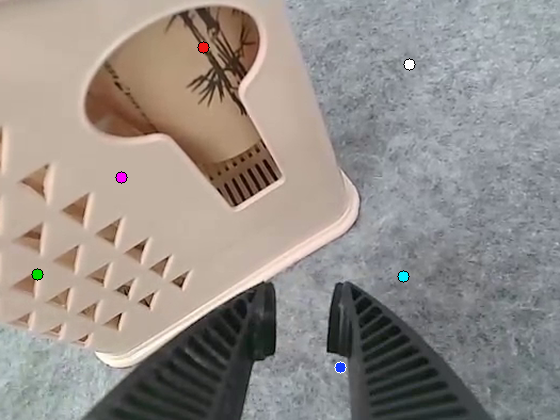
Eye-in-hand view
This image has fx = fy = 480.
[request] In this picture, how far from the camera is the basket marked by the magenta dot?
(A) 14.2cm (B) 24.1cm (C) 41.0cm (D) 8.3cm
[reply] (A)
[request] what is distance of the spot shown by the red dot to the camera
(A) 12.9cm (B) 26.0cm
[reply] (A)
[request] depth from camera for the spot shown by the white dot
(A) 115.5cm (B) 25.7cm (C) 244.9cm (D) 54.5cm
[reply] (B)
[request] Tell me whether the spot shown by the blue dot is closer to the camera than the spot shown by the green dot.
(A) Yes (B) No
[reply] (B)
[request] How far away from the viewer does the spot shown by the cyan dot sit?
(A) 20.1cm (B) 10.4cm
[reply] (A)
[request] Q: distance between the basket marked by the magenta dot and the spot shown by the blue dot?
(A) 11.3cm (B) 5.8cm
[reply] (A)
